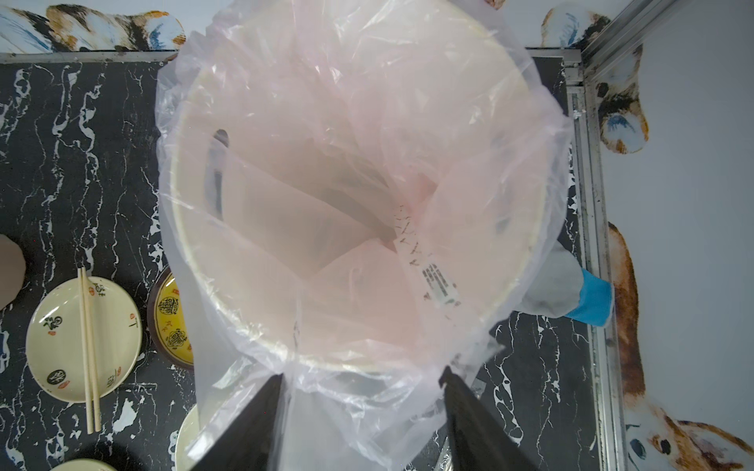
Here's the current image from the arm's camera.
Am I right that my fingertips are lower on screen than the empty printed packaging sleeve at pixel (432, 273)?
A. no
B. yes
B. yes

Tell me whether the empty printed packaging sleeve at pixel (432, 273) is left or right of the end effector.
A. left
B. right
B. right

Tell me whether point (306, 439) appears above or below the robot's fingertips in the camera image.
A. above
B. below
B. below

